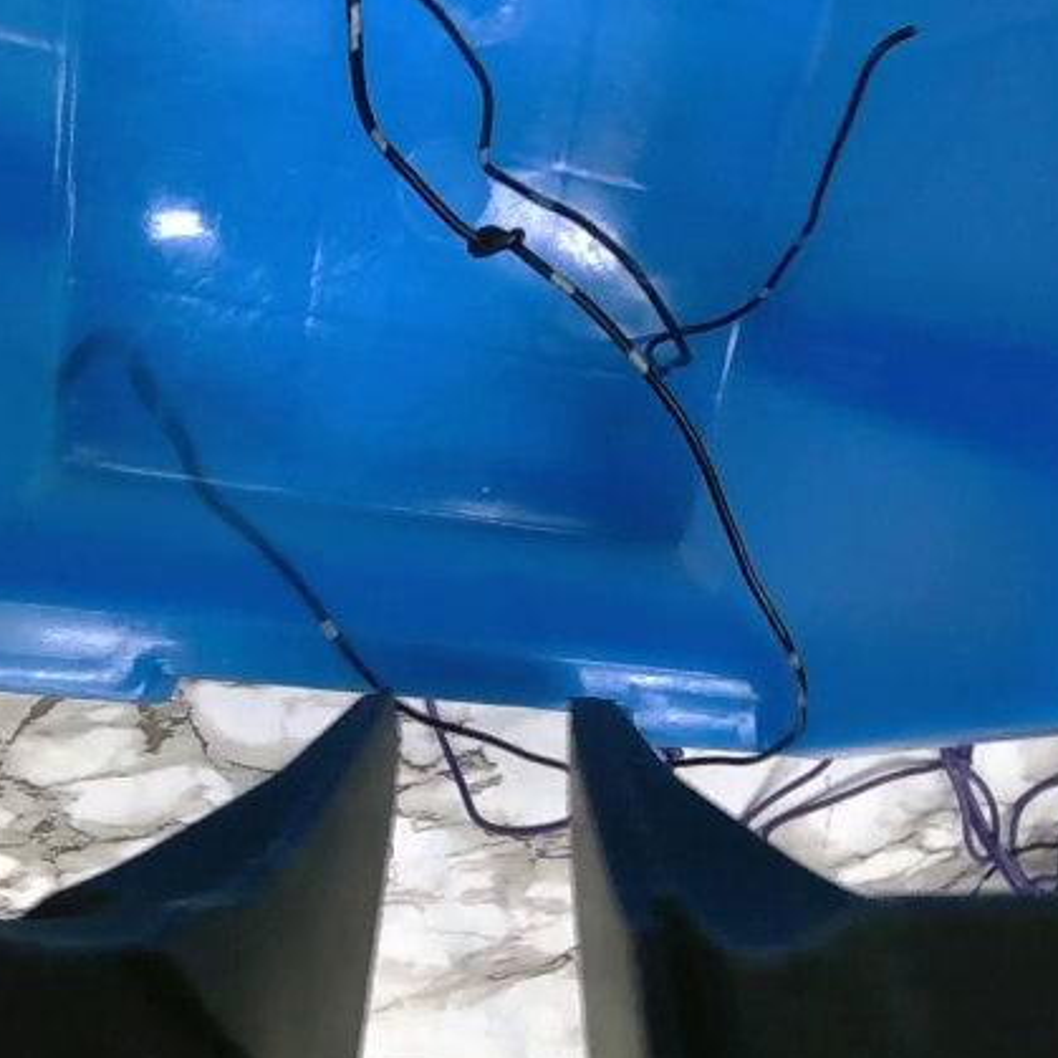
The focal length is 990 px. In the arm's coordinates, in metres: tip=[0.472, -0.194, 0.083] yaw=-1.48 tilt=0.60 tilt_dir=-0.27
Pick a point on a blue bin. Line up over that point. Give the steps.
Blue bin: pixel (988, 420)
Spot straight below the gripper: (480, 702)
Error right in the image ~ 0.061 m
Error up in the image ~ 0.046 m
Image right, in the arm's axes = (cos(yaw), sin(yaw)) = (cos(-1.48), sin(-1.48)) = (0.091, -0.996)
Image up, in the arm's axes = (-sin(yaw), cos(yaw)) = (0.996, 0.091)
Move = error right * image right + error up * image up = 0.061 * (0.091, -0.996) + 0.046 * (0.996, 0.091) = (0.051, -0.057) m
Goal = tip + move = (0.472, -0.194) + (0.051, -0.057) = (0.523, -0.251) m
Length of the move = sqrt(0.051**2 + (-0.057)**2) = 0.076 m
Lined up already (within 0.02 m)? 0.076 >= 0.02, so no
